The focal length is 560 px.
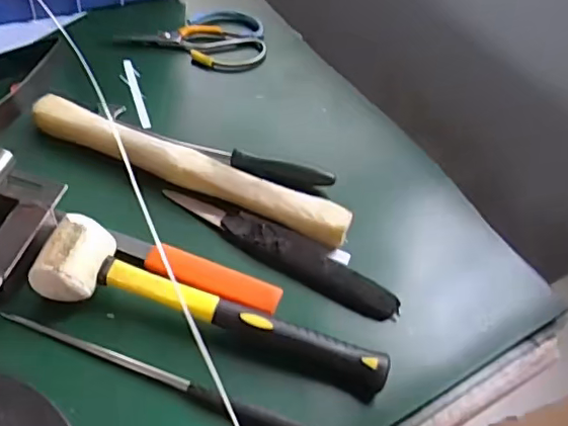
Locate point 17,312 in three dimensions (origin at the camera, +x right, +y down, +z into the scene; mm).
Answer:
(-214, 80, 436)

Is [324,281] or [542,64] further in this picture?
[542,64]

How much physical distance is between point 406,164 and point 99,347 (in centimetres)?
36.5

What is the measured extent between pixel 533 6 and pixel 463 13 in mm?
114

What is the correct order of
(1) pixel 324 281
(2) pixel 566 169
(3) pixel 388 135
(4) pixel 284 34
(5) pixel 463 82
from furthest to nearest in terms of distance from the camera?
(5) pixel 463 82 → (2) pixel 566 169 → (4) pixel 284 34 → (3) pixel 388 135 → (1) pixel 324 281

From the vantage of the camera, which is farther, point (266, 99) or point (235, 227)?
point (266, 99)

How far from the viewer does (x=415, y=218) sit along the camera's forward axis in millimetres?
600

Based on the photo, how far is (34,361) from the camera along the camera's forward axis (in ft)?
1.367

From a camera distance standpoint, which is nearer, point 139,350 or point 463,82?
point 139,350

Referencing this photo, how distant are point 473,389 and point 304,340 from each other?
14.5 cm

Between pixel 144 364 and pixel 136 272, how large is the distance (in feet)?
0.240

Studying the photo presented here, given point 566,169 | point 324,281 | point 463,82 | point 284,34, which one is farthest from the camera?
point 463,82

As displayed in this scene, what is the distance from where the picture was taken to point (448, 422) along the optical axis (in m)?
0.450

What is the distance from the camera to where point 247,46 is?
694mm

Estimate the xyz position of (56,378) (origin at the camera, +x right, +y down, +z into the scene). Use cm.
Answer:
(-17.3, 12.6, 41.2)

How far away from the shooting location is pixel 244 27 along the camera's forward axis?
0.714 meters

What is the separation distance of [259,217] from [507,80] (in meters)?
0.618

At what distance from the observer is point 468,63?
1.000 m

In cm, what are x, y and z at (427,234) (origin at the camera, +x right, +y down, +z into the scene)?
(14.6, 2.2, 59.1)

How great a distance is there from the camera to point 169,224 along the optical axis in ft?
1.729

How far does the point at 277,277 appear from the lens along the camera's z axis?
20.15 inches

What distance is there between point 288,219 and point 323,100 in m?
0.207

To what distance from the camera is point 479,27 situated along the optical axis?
3.152 ft
